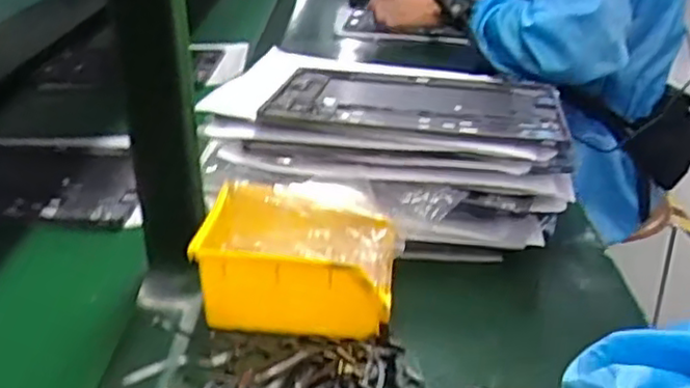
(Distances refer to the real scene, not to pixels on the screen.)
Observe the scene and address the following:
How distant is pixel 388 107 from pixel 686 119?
761 millimetres

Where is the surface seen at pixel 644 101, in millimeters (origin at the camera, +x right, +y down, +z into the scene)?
(491, -152, 1182)

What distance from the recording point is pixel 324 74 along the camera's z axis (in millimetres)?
729

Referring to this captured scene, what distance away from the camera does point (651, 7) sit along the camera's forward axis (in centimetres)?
104.3

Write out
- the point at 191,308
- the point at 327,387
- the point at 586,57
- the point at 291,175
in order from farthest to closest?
the point at 586,57 > the point at 291,175 > the point at 191,308 > the point at 327,387

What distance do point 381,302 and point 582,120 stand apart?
807 millimetres

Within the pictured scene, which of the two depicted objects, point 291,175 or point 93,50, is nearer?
point 291,175

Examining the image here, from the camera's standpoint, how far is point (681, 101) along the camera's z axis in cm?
122.1

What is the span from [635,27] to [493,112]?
0.519 meters

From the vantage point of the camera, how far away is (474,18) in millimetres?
1076

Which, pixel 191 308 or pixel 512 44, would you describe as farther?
pixel 512 44

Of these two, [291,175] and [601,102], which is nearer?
[291,175]

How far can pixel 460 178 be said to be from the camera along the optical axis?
59.0cm

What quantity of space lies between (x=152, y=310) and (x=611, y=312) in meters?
0.371

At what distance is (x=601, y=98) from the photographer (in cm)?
113.0

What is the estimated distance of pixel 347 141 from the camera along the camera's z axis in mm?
594

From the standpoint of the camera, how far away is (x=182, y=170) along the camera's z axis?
557 mm

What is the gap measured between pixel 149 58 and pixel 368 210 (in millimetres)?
192

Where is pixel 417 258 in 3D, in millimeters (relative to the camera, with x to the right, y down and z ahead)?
(62, 56, 618)

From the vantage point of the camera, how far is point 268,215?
0.534 m

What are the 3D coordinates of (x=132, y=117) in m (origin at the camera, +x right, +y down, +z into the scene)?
(-0.156, -0.056, 0.529)

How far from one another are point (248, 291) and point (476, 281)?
211mm

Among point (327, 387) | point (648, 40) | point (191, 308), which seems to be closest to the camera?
point (327, 387)
